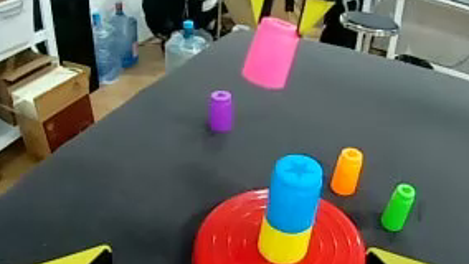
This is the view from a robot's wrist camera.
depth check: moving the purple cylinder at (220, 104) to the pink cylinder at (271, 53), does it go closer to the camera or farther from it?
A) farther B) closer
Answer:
B) closer
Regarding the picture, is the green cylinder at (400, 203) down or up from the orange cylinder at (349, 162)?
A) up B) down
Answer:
B) down
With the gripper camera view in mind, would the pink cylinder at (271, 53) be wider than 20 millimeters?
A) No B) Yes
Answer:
B) Yes
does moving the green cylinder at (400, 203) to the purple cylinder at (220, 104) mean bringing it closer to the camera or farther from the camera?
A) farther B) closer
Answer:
A) farther
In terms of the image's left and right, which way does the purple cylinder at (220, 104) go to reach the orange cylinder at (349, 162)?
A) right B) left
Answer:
A) right
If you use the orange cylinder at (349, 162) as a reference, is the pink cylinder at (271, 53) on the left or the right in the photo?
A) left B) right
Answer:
A) left
